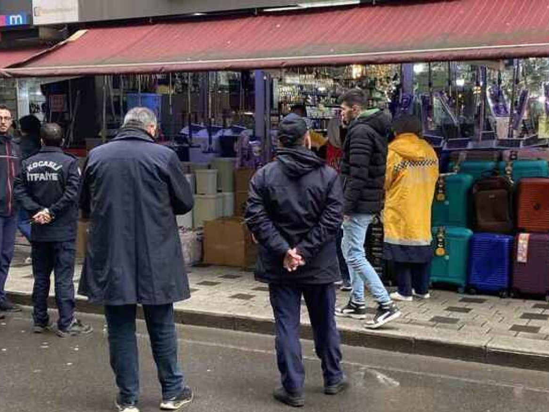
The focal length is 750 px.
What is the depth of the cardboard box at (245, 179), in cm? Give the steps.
Endpoints: (243, 167), (243, 192)
True span ~ 31.0 cm
Span in the image = 192 - 167 = 25 px
Distance = focal length * true span / span in the image = 750 * 31.0 / 25 = 930.0 cm
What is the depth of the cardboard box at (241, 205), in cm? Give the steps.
Endpoints: (240, 191), (240, 216)
True span ~ 31.8 cm
Span in the image = 216 - 191 = 25 px
Distance = focal length * true span / span in the image = 750 * 31.8 / 25 = 954.0 cm
